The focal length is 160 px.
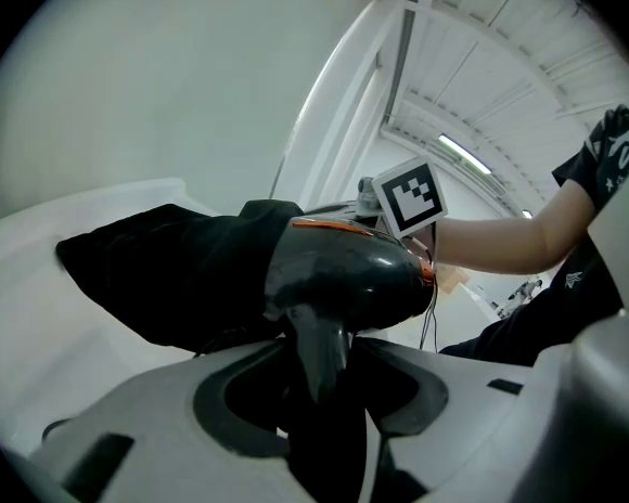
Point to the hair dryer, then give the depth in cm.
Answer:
(345,271), 9.3 cm

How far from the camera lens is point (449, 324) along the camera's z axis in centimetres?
214.6

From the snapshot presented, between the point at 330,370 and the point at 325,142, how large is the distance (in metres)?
1.194

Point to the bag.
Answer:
(155,275)

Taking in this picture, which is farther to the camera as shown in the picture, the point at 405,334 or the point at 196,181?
the point at 405,334

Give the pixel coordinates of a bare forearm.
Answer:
(503, 240)

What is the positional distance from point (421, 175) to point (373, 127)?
3.069 m

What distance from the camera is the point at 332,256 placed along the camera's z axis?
0.094m

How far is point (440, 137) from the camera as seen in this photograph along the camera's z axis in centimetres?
209.3

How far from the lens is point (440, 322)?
7.100 feet

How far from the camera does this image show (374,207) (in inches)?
6.39

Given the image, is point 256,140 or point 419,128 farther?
point 419,128

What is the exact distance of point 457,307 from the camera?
225.1 cm

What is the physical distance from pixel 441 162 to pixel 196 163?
14.421 feet

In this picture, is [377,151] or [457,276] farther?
[377,151]

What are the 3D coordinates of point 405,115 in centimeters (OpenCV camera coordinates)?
(171.2, -264.2, 240.3)

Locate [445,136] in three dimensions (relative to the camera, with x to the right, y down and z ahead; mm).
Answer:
(2205, -2007, 2025)

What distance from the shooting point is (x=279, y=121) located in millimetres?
710

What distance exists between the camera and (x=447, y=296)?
241.6cm

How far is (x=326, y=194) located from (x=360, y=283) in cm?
206.6
